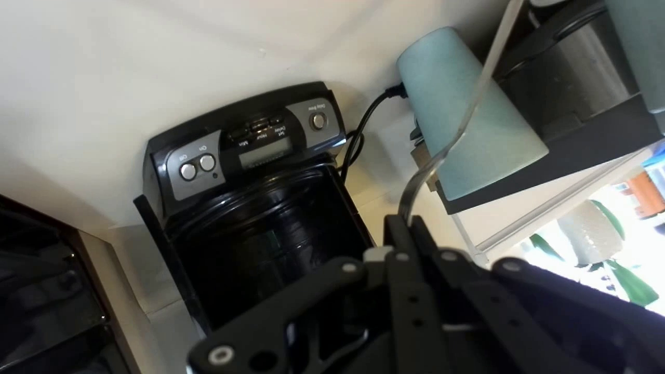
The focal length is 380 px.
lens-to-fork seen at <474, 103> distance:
0.293 metres
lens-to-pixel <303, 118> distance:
0.269 metres
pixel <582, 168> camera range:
0.324 metres
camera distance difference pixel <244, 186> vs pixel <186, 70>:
0.080 metres
